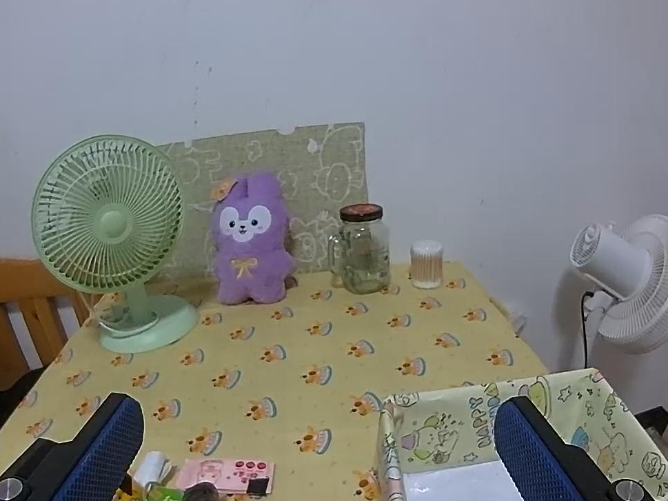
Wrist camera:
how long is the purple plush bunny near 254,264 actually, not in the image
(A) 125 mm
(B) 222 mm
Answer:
(B)
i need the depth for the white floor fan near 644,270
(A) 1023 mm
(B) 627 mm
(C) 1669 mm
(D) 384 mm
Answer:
(B)
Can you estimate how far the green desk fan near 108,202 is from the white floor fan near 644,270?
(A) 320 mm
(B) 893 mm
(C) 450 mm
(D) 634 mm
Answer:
(B)
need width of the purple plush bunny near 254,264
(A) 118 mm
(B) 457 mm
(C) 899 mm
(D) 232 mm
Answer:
(A)
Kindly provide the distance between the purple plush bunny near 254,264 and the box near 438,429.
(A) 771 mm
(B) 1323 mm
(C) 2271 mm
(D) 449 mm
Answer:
(D)
